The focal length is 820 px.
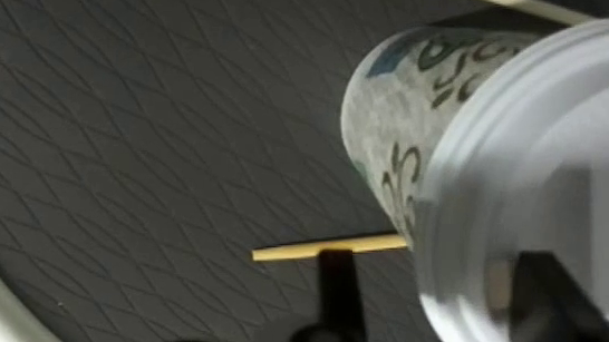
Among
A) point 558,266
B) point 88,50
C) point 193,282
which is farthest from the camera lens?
point 193,282

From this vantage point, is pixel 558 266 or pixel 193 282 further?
pixel 193 282

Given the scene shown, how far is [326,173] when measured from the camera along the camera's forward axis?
290mm

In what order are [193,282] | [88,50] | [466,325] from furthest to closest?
[193,282] > [88,50] > [466,325]

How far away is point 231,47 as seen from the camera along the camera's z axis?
268 millimetres

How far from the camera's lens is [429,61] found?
8.87 inches

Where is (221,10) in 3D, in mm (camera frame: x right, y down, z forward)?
(-27, -51, 264)

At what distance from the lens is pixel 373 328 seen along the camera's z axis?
1.034 feet

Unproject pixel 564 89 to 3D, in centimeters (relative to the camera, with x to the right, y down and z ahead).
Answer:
(5.2, -1.6, 16.7)

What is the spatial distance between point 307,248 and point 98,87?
94 mm

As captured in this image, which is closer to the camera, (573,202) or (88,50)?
(573,202)

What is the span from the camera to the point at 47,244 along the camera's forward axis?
0.274 metres

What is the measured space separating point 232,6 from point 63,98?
0.061m

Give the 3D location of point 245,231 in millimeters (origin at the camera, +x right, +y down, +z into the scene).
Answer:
(-21, 22, 291)

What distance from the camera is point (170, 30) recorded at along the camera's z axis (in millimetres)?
262

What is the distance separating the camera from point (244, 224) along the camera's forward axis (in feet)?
0.950

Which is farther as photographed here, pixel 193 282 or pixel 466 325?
pixel 193 282

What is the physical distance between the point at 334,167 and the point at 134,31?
0.083 metres

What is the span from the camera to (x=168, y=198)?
0.280 m

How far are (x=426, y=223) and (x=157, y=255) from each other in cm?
13.2

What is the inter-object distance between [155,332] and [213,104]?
3.45 inches

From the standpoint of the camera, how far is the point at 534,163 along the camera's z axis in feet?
0.546

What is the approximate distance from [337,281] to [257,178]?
0.139 metres
